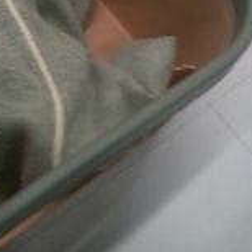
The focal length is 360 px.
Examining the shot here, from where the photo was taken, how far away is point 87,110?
0.383ft

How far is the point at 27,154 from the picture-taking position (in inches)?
4.14

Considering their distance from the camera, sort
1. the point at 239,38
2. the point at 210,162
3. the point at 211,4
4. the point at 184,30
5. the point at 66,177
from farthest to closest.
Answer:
1. the point at 210,162
2. the point at 184,30
3. the point at 211,4
4. the point at 239,38
5. the point at 66,177

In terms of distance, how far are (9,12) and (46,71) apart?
1.12 inches

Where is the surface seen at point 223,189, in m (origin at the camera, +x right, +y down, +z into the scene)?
(0.051, 0.033, 0.190)

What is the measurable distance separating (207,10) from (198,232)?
0.11 metres

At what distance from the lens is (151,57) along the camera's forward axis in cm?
13.1

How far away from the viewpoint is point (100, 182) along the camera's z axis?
7.17 inches

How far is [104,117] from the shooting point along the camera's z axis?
11.7cm

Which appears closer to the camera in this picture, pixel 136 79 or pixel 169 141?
pixel 136 79

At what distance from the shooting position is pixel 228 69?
11.6 cm

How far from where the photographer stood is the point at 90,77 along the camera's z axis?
0.13 meters

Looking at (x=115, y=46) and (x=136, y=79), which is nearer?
(x=136, y=79)

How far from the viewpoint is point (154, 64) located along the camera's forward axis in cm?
12.8

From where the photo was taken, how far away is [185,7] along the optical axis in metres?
0.16

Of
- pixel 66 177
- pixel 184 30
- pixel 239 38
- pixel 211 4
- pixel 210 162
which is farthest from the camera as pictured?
pixel 210 162

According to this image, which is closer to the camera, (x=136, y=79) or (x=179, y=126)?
(x=136, y=79)

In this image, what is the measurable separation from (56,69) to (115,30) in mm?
100

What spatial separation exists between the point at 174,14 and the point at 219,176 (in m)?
0.09

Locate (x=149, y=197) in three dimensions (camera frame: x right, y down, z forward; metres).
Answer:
(0.012, 0.036, 0.184)

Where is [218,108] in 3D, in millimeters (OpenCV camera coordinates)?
(53, -10, 206)

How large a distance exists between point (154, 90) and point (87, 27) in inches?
3.96
